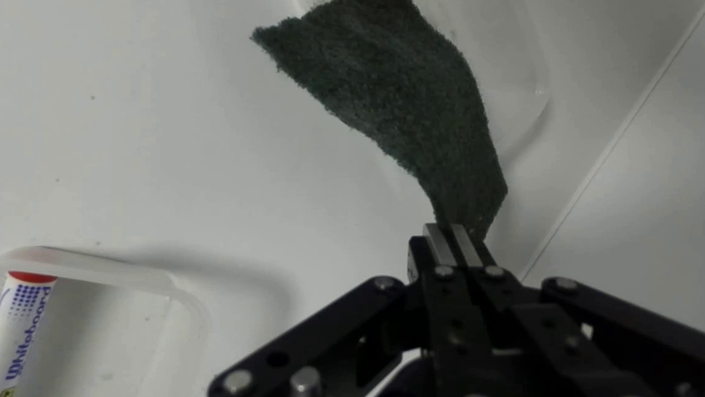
how far the surface at [497, 386] from the marker at [16, 343]
(Unit: cm) -> That's roughly 25.1 cm.
So how far away from us is the marker at [16, 343] in this picture? (Unit: cm) -> The camera is 23.3 cm from the marker at [16, 343].
Let me know the depth of the surface at [204, 1]. (Unit: cm) -> Somewhere near 23.6 cm.
What's the distance from my viewpoint to the surface at [246, 344]? (Unit: cm) -> Roughly 30.6 cm from the viewpoint.
what depth is the surface at [233, 315] at
(Unit: cm) -> About 29.5 cm.
